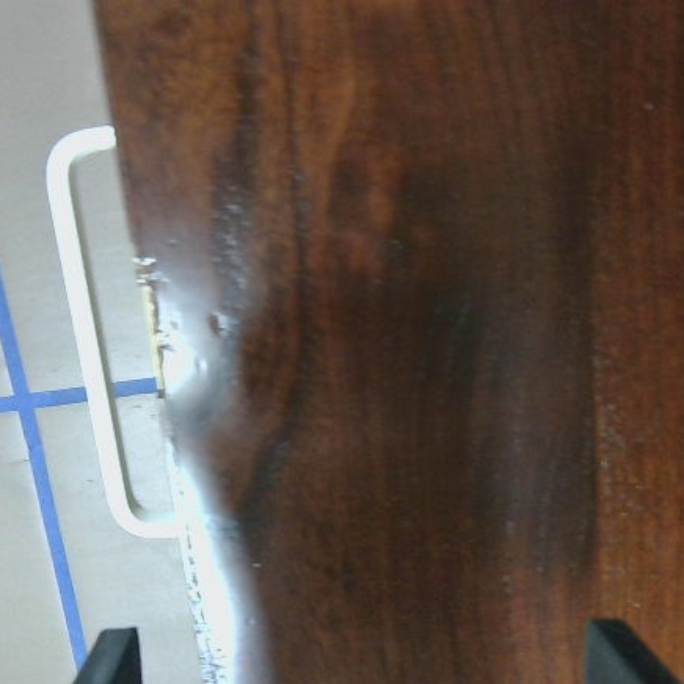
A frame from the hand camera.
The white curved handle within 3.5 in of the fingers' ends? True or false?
False.

